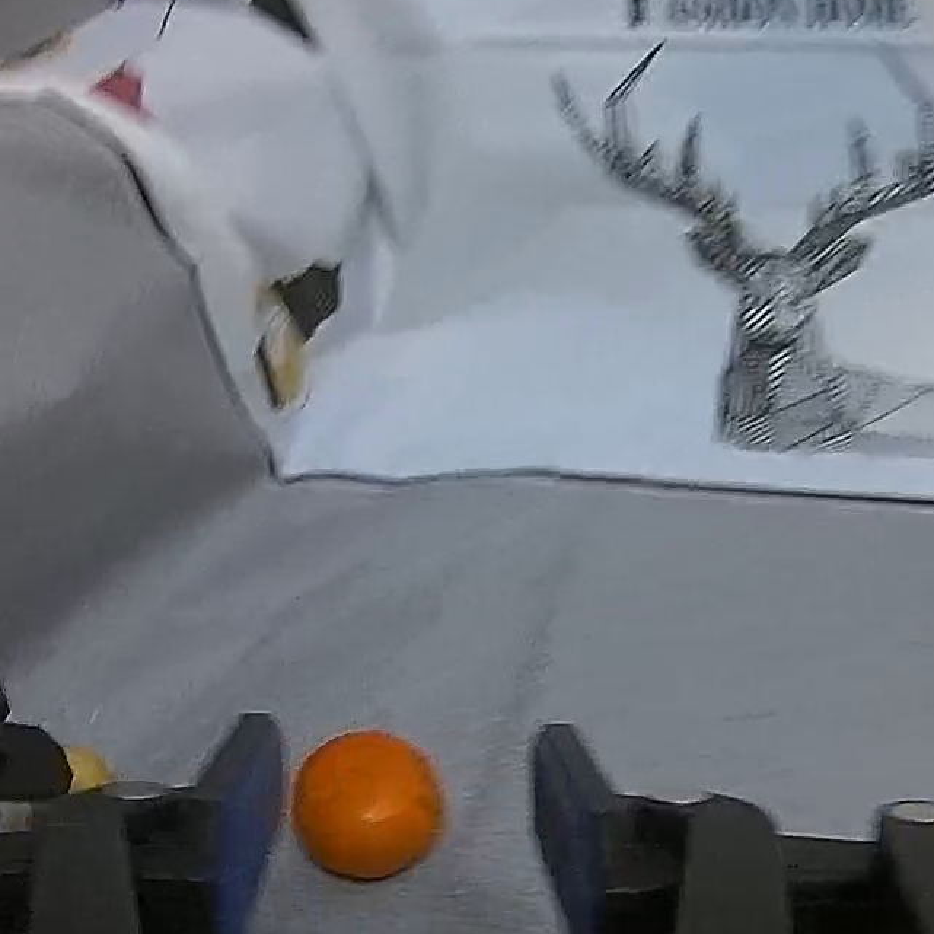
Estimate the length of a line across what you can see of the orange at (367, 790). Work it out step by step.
True size ~ 3.8 cm
Edges: (367, 732), (367, 879)
Size in the image = 879 - 732 = 147 px
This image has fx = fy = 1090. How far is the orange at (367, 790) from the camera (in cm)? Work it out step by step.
Distance = focal length * true size / size in the image = 1090 * 3.8 / 147 = 28.2 cm
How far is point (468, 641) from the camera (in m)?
0.347
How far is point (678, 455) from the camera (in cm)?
41.4
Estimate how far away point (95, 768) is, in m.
0.308
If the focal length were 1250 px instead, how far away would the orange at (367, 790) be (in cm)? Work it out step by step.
Distance = focal length * true size / size in the image = 1250 * 3.8 / 147 = 32.3 cm
